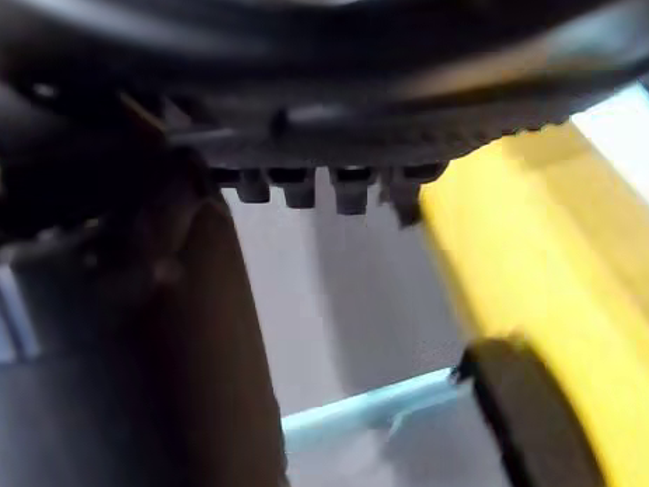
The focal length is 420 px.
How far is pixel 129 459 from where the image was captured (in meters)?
0.054

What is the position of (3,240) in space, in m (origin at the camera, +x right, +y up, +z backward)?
(-0.041, 0.000, -0.050)

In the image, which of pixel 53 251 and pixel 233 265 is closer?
pixel 53 251

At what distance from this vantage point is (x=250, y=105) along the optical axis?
2.32 inches

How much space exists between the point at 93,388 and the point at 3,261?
0.060ft

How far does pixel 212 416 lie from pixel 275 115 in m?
0.046

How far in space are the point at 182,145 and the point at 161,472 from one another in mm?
47

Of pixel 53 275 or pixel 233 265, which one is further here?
pixel 233 265

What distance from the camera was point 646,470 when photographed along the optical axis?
169mm

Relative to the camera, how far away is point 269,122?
2.47 inches

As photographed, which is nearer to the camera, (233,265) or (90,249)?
(90,249)

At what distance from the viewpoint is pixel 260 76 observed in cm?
5.4

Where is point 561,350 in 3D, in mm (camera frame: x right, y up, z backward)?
(107, -48, -203)

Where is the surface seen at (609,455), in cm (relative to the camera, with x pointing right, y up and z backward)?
(12.0, -8.9, -19.1)

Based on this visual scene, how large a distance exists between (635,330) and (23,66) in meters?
0.206

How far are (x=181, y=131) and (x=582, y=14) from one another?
0.055 metres

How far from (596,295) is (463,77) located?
0.160 meters

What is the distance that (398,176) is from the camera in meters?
0.096

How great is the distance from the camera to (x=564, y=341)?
20.0 cm

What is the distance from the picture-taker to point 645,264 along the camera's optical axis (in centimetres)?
18.4

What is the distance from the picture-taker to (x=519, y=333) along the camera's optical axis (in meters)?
0.237
